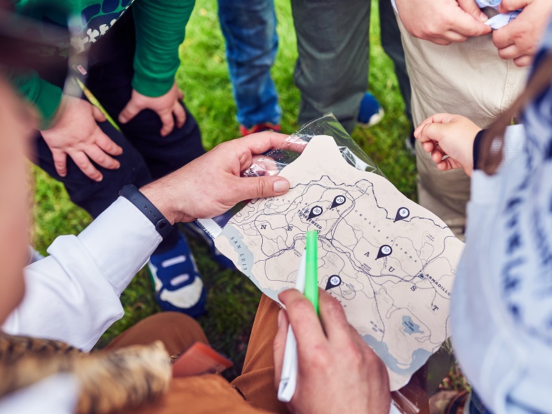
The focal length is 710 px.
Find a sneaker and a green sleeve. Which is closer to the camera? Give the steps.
Sneaker: at (178, 280), depth: about 120.6 cm
Green sleeve: at (39, 95), depth: about 93.6 cm
Comparison: 93.6 < 120.6
Answer: green sleeve
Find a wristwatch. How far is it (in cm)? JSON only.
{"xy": [147, 209], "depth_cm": 88.3}
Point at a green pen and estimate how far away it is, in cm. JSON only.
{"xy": [312, 268], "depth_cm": 73.0}
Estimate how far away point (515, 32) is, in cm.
81.3
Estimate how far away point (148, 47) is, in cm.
102.9
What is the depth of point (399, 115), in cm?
143.7
